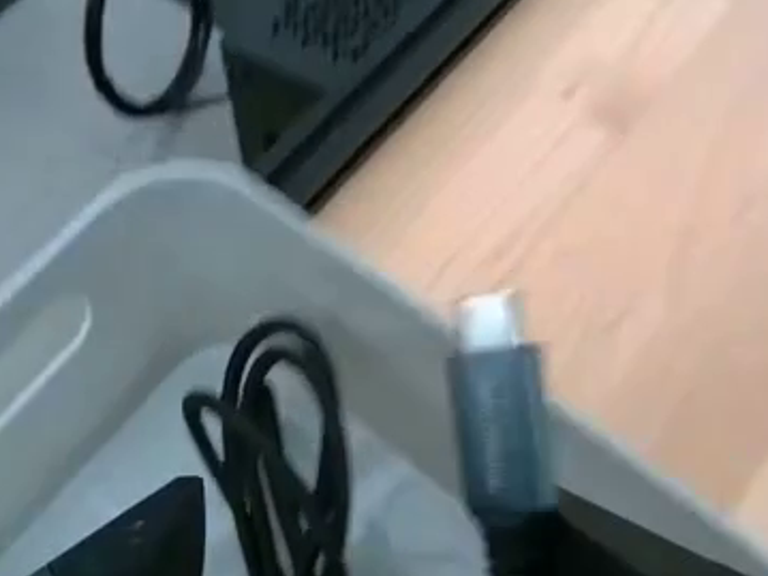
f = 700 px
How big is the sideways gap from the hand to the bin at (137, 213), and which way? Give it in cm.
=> Left by 4.2 centimetres
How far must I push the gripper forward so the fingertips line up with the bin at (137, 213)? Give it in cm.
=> About 5.4 centimetres
